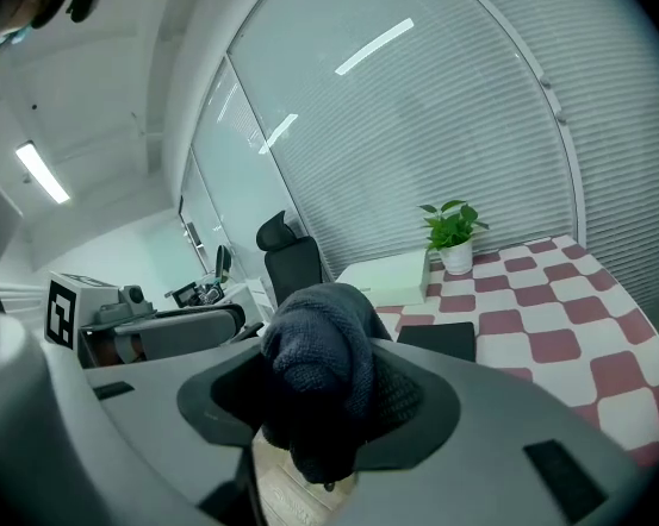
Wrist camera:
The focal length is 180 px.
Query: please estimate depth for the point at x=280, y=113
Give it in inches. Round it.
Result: 27 inches
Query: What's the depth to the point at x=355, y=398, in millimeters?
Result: 76 millimeters
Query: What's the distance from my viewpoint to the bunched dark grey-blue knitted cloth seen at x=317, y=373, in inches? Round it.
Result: 3 inches
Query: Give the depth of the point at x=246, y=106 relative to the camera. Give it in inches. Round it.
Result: 30 inches
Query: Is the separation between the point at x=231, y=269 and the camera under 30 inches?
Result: no
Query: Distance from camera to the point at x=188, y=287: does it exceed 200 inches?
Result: no
